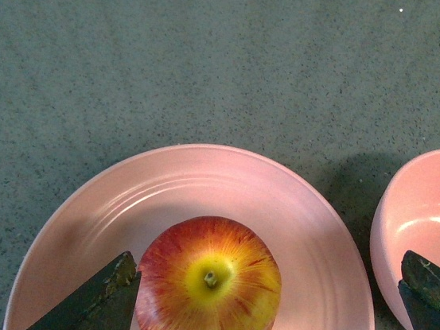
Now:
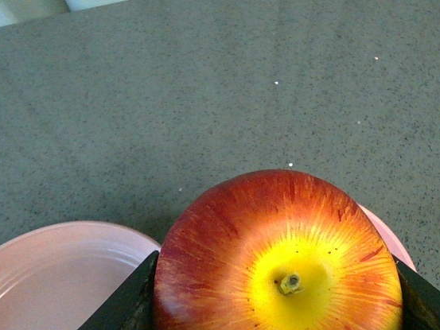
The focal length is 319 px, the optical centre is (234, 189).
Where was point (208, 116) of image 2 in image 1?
[334, 79]
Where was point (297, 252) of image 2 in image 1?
moved
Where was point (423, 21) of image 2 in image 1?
out of view
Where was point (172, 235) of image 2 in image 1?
on the gripper
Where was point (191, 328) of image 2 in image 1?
moved
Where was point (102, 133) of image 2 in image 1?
[226, 75]
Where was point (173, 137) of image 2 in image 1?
[299, 92]
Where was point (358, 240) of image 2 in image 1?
moved
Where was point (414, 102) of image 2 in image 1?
out of view
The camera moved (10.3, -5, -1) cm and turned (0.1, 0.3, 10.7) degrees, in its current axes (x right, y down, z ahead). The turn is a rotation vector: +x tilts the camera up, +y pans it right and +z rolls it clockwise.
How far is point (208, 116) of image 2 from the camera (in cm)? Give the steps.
Same point in image 1: (334, 79)
Lens distortion: small
Without the rotation = (334, 79) rotated by (-0.1, -0.3, -10.7) degrees = (310, 63)
Parallax in x = 310 - 208 = 102 px
Pixels from centre = 310 - 234 = 76 px
Depth = (focal length × move right - pixels from centre × move ahead) / parallax = (319 × 10.3 - 76 × (-1)) / 102 = (3285.7 - (-76)) / 102 = 3361.7 / 102 = 33.0 cm
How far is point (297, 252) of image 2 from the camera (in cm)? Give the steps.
Same point in image 1: it moved, so can't triangulate
Estimated depth ≈ 8.0 cm
